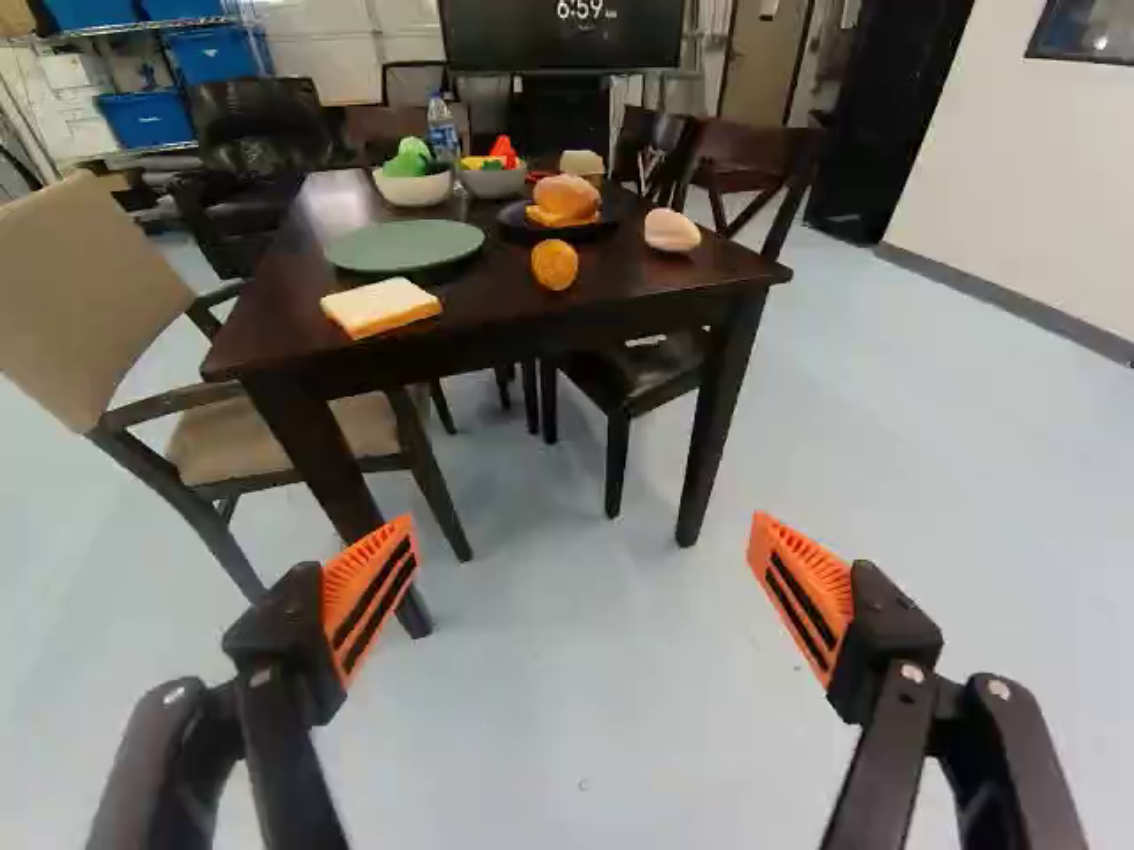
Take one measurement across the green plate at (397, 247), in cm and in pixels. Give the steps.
True size: about 24.4 cm
Endpoints: (327, 256), (483, 237)
Apparent size = sqrt((483 - 327)^2 + (256 - 237)^2) = 157 px
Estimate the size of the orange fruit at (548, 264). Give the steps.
True size: about 6.4 cm
Endpoints: (532, 264), (578, 264)
Apparent size = 578 - 532 = 46 px
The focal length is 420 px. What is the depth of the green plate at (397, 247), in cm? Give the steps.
Distance from the camera = focal length * true size / apparent size = 420 * 24.4 / 157 = 65.3 cm
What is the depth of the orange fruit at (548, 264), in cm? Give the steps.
Distance from the camera = focal length * true size / apparent size = 420 * 6.4 / 46 = 58.4 cm
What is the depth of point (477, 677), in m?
0.879
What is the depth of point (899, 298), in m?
2.384
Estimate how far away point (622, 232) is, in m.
0.784
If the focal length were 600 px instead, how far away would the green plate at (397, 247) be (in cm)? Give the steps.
Distance from the camera = focal length * true size / apparent size = 600 * 24.4 / 157 = 93.2 cm
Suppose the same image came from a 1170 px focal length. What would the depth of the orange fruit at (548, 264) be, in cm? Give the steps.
Distance from the camera = focal length * true size / apparent size = 1170 * 6.4 / 46 = 162.8 cm
